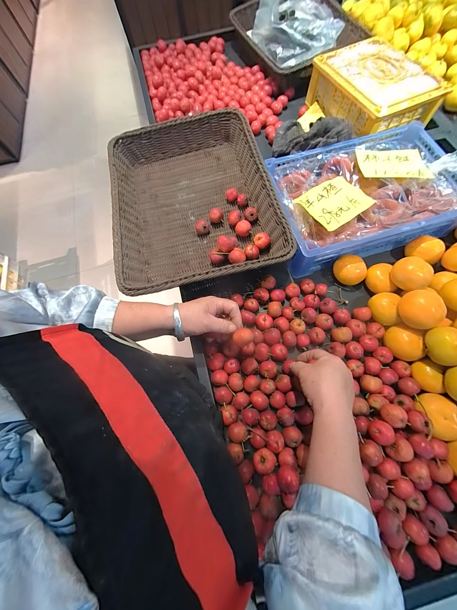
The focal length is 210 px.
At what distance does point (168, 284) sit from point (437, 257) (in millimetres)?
602

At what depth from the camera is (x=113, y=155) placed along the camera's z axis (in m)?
0.578

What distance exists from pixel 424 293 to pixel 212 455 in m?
0.456

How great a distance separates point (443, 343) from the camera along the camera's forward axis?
0.369 metres

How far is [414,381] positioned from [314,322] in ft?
0.666

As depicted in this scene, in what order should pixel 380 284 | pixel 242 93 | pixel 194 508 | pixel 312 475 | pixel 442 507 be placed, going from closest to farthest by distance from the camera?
1. pixel 194 508
2. pixel 312 475
3. pixel 442 507
4. pixel 380 284
5. pixel 242 93

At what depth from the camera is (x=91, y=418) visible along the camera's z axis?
16.9cm

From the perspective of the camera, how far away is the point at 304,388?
31.1 cm

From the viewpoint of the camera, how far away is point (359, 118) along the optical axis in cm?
64.6

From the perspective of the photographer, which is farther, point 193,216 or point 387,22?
point 387,22

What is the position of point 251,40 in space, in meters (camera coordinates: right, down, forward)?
(0.101, -1.144, 0.920)

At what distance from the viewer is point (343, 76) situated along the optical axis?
674mm

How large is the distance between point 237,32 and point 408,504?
72.36 inches

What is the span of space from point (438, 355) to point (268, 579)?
0.415 m

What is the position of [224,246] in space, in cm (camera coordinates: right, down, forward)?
(-0.7, -12.5, 45.3)

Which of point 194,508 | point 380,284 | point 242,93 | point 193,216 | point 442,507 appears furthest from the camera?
point 242,93

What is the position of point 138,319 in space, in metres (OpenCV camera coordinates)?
(-0.139, 0.022, 0.328)

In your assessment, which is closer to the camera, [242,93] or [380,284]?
[380,284]

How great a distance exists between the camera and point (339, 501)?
21.2cm

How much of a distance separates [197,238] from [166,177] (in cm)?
25.3

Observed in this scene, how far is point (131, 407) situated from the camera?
196 millimetres

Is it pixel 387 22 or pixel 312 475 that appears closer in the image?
pixel 312 475

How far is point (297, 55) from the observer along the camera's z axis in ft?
2.725
